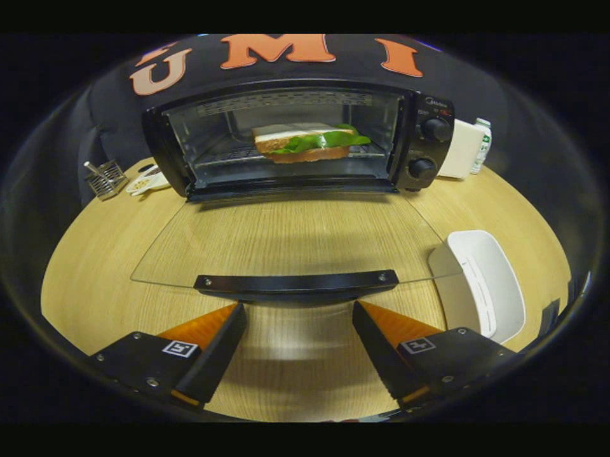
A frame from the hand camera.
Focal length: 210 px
Distance, the small white dish @ (149, 181) to point (291, 286)? Roughly is fine.

18 inches

Distance of the small white dish @ (149, 181) from the lens? Roughly is fine.

15 inches

What distance separates the black toaster oven @ (293, 137) from the camera? Roughly is fine.

8 inches

